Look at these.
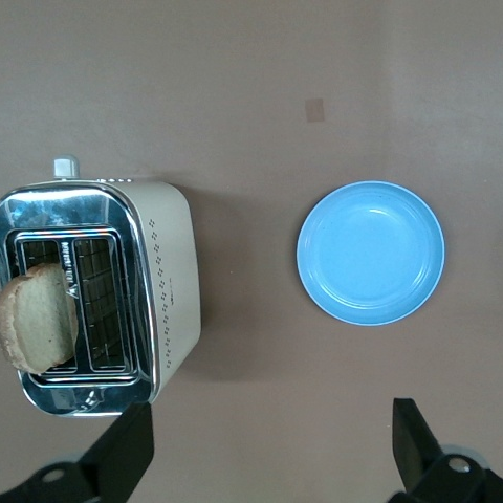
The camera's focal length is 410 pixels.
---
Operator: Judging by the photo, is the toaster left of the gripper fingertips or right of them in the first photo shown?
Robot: left
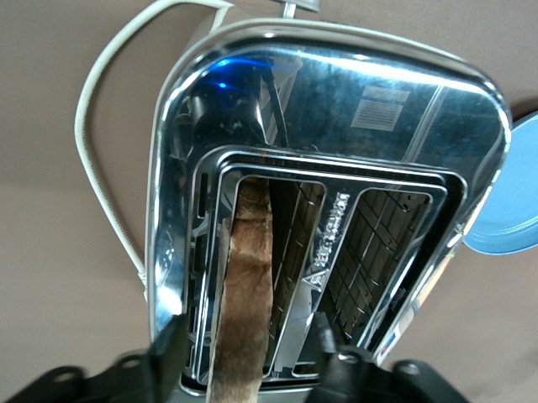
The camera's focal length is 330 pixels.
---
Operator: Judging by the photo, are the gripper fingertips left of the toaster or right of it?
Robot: left
